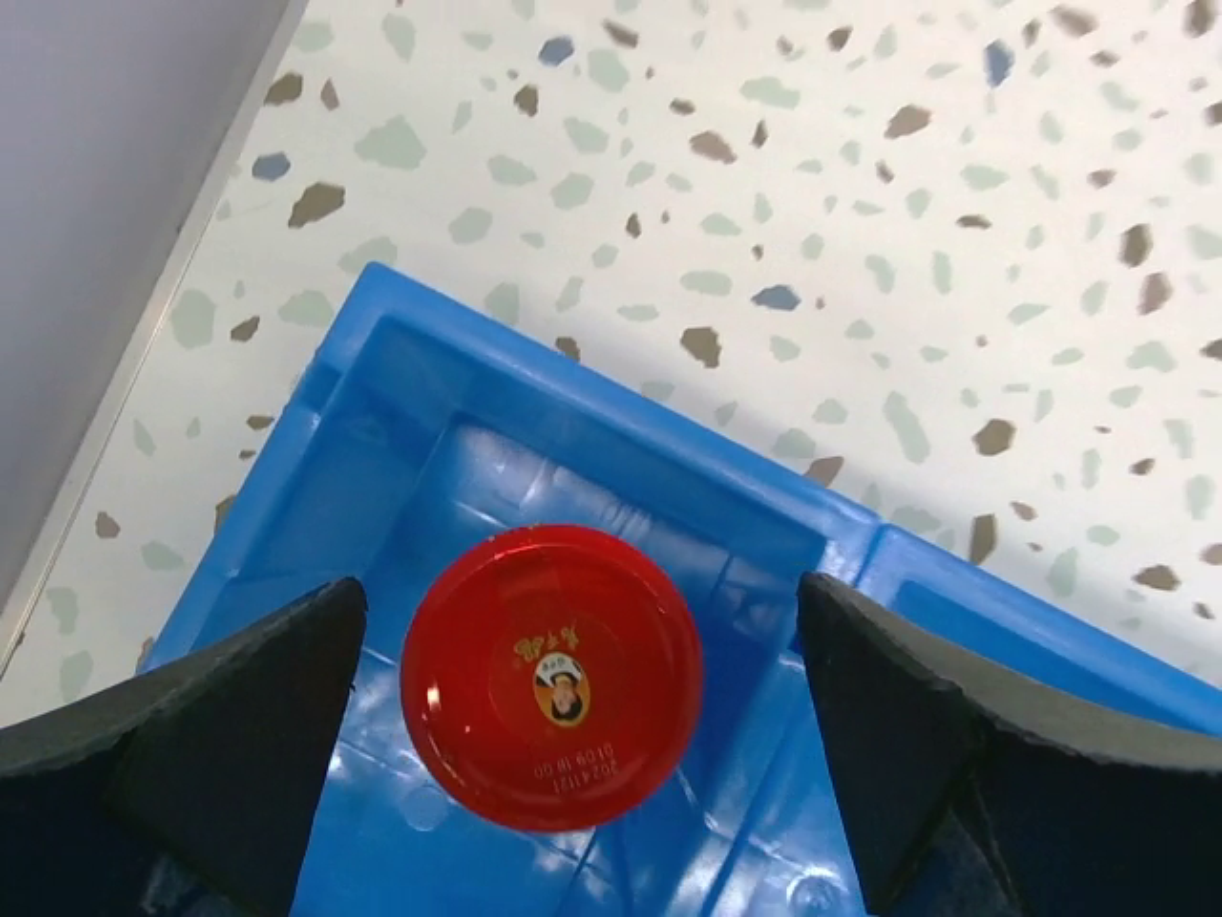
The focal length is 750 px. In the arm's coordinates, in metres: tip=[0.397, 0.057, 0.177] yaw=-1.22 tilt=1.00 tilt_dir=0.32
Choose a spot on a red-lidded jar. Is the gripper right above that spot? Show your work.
Red-lidded jar: at (552, 679)
Where the gripper would land: (580, 587)
Offset right in the image ~ -0.006 m
Offset up in the image ~ -0.019 m
Image right, in the arm's axes = (cos(yaw), sin(yaw)) = (cos(-1.22), sin(-1.22)) = (0.344, -0.939)
Image up, in the arm's axes = (-sin(yaw), cos(yaw)) = (0.939, 0.344)
Move = offset right * image right + offset up * image up = -0.006 * (0.344, -0.939) + (-0.019) * (0.939, 0.344) = (-0.020, -0.001) m
New position = tip + move = (0.397, 0.057) + (-0.020, -0.001) = (0.377, 0.056) m
Distance to move = sqrt((-0.020)**2 + (-0.001)**2) = 0.02002 m
Lined up (within 0.02 m)? 0.02002 >= 0.02, so no
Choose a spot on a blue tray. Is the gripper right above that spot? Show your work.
Blue tray: at (611, 405)
Where the gripper would land: (580, 587)
Offset right in the image ~ 0.008 m
Offset up in the image ~ 0.047 m
Image right, in the arm's axes = (cos(yaw), sin(yaw)) = (cos(-1.22), sin(-1.22)) = (0.344, -0.939)
Image up, in the arm's axes = (-sin(yaw), cos(yaw)) = (0.939, 0.344)
Move = offset right * image right + offset up * image up = 0.008 * (0.344, -0.939) + 0.047 * (0.939, 0.344) = (0.047, 0.009) m
New position = tip + move = (0.397, 0.057) + (0.047, 0.009) = (0.444, 0.066) m
Distance to move = sqrt(0.047**2 + 0.009**2) = 0.048 m
Lined up (within 0.02 m)? 0.048 >= 0.02, so no
